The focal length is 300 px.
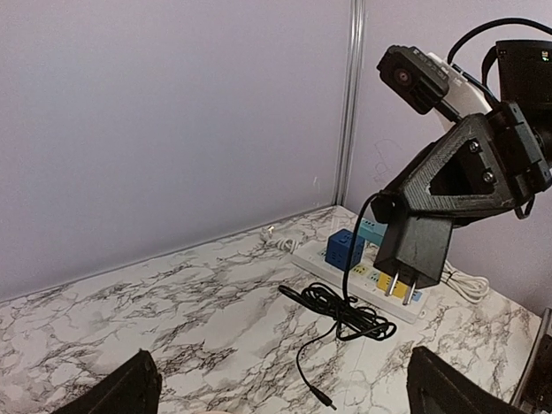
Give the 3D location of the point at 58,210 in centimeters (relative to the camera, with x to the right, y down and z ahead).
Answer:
(-44.9, 0.5, 50.7)

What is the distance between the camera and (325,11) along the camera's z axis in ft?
2.332

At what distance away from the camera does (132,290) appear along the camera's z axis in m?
0.544

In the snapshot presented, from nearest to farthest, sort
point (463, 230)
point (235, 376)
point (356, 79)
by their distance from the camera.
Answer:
point (235, 376), point (463, 230), point (356, 79)

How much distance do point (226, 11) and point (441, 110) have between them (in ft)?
1.869

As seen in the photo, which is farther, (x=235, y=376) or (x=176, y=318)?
(x=176, y=318)

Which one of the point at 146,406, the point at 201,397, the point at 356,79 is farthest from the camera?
the point at 356,79

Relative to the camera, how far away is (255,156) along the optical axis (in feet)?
2.480

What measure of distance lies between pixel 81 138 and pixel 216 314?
429 millimetres

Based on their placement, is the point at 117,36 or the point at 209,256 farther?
the point at 209,256

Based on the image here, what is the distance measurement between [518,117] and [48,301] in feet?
2.471

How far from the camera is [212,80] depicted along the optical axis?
0.616 metres

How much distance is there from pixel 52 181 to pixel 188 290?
0.358m

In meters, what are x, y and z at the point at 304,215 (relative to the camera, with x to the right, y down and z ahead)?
(0.086, 0.025, 0.888)

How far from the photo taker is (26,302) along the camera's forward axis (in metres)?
0.458

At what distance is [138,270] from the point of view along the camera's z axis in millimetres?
607

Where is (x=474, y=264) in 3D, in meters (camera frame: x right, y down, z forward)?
(0.513, 0.147, 0.646)

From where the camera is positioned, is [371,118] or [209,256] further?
[371,118]

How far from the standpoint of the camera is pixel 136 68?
511 millimetres

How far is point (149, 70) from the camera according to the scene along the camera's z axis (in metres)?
0.528

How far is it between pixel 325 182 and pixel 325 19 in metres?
0.505

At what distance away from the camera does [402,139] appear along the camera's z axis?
0.769 metres

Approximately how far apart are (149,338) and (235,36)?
0.642 m
